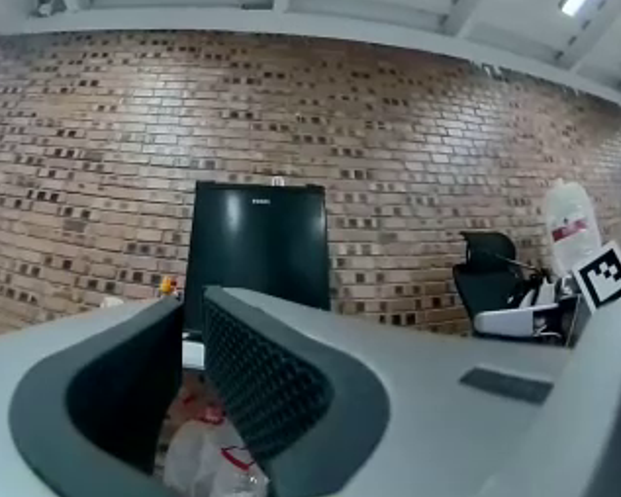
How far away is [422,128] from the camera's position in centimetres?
174.3

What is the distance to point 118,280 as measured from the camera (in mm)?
1082

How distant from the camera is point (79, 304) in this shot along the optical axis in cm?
101.1

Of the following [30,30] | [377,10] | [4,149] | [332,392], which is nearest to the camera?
[332,392]

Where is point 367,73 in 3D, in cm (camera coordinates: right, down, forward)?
(42.3, -104.9, 172.3)

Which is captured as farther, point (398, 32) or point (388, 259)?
point (398, 32)

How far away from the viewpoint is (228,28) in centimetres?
149.2

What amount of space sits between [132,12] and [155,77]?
0.69m

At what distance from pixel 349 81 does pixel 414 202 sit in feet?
2.61

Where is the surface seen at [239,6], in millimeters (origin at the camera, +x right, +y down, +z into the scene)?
(-398, -1797, 1715)

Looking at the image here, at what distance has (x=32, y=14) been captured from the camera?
103.2 cm

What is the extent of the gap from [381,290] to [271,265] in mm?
707

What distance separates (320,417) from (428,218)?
1647 mm

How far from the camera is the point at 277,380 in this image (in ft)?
0.29

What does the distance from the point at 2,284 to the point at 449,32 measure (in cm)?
349.0

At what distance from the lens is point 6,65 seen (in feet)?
3.11

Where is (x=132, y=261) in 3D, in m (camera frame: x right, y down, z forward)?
(-0.723, 0.091, 1.114)

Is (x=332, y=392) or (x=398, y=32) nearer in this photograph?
(x=332, y=392)

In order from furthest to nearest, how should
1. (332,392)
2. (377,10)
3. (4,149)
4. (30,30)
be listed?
(377,10)
(30,30)
(4,149)
(332,392)

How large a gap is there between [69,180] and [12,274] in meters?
0.53

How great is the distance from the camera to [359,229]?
1468mm

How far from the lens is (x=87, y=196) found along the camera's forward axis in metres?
1.08

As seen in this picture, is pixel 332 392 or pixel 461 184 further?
pixel 461 184
